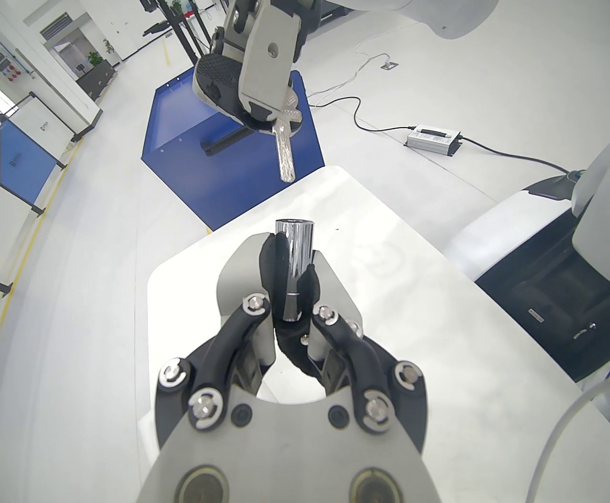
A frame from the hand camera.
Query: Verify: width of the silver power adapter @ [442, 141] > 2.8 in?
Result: yes
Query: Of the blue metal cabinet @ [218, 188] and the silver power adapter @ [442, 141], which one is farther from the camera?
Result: the silver power adapter
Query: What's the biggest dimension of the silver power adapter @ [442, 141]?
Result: about 11.4 in
